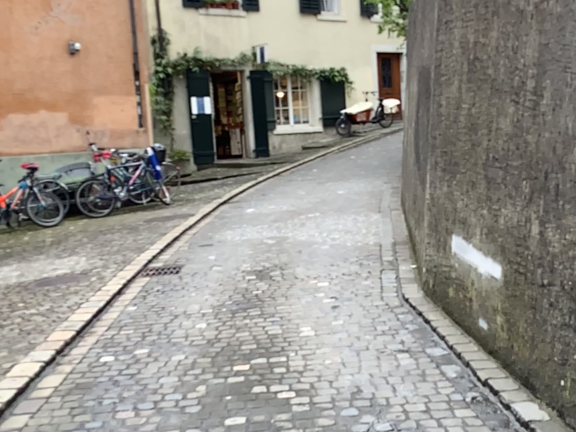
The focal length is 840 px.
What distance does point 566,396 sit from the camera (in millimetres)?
3495

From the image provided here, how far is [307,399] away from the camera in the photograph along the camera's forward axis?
4111mm

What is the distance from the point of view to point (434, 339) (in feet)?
16.1

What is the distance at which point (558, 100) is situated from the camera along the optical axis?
3.62 meters

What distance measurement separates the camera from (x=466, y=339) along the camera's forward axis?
4797mm

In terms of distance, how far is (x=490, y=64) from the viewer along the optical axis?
4511mm

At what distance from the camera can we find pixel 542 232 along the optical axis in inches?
148

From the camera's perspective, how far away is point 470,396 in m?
4.02

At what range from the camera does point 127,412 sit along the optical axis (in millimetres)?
4096

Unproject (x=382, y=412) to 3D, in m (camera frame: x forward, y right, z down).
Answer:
(3.90, 0.44, 0.91)
